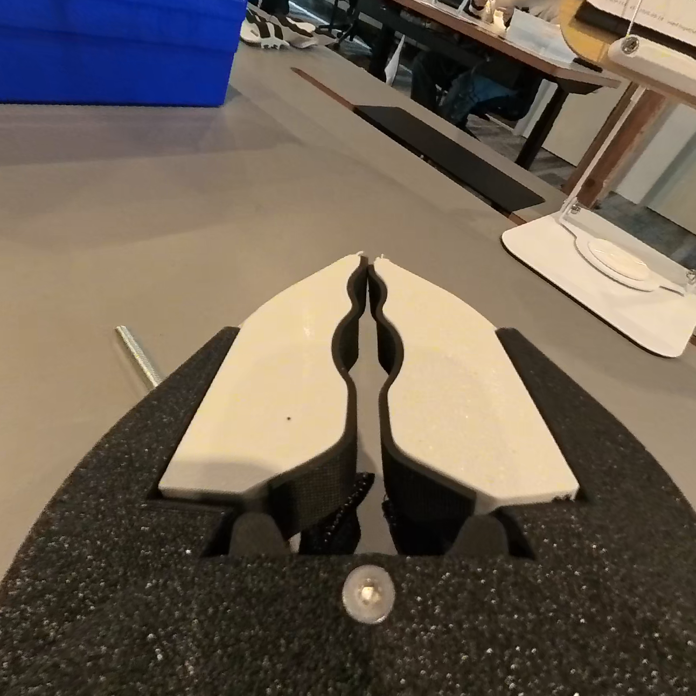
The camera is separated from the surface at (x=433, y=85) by 214 centimeters.
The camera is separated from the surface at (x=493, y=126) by 350 centimeters.
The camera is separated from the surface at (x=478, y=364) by 9 centimeters.
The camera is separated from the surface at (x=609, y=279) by 38 centimeters.
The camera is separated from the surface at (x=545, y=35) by 149 centimeters.
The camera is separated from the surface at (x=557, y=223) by 44 centimeters.
